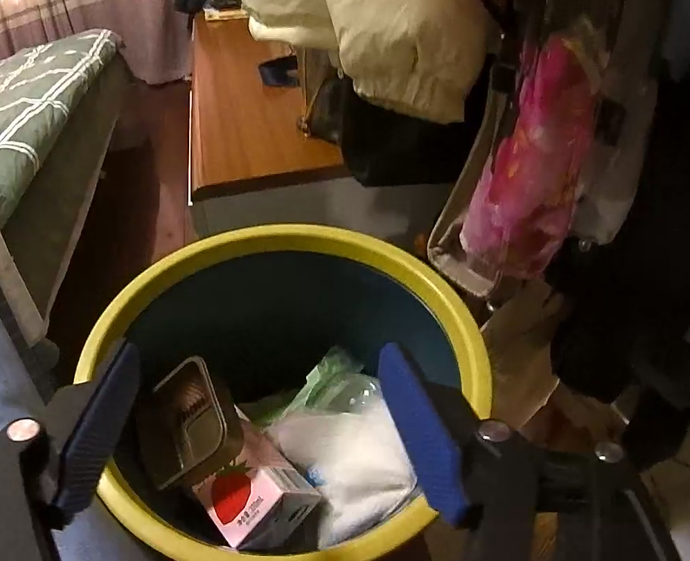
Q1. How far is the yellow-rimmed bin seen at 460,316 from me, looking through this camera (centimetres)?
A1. Approx. 25.4 centimetres

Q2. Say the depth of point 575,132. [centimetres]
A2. Approx. 20.2 centimetres

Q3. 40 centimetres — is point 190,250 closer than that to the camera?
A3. Yes

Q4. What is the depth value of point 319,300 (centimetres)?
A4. Approx. 33.0 centimetres

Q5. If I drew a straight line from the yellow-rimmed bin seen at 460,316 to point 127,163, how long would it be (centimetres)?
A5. Approx. 209.7 centimetres

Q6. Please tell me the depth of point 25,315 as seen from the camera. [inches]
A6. Approx. 17.7 inches

